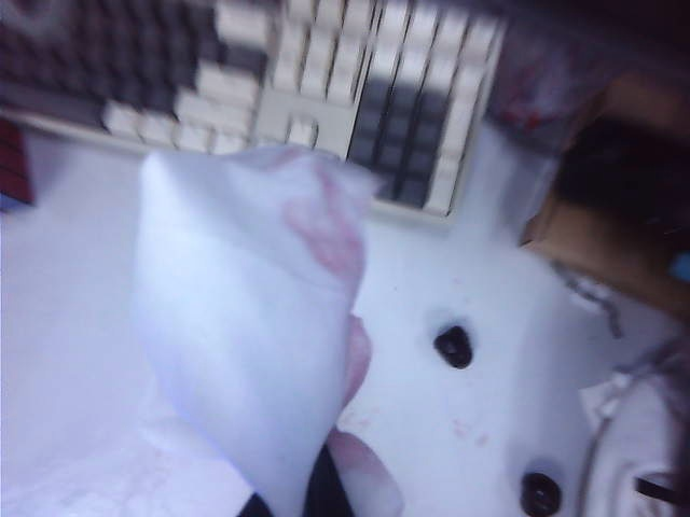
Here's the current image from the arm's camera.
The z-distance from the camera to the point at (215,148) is 334 millimetres.
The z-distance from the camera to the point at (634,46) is 190 millimetres.
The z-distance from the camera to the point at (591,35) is 194 millimetres.
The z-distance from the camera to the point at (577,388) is 364 millimetres.
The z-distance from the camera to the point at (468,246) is 373 millimetres.
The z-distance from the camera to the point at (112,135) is 337 millimetres.
